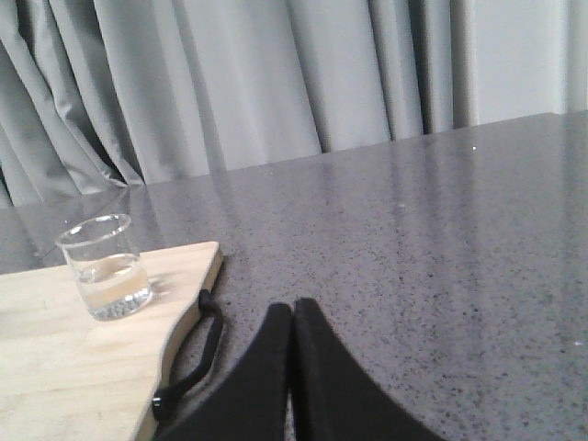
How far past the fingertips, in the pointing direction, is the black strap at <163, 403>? 81 mm ahead.
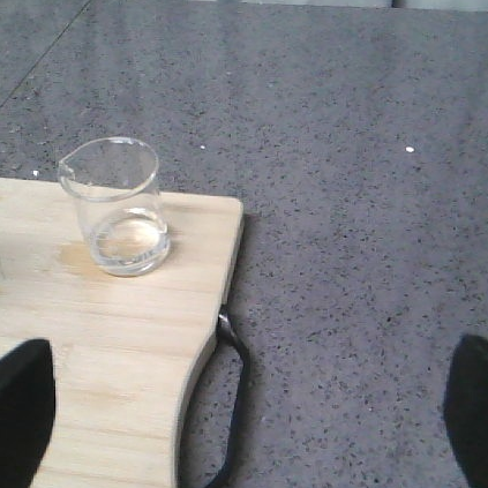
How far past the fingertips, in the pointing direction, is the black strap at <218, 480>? 82 mm ahead.
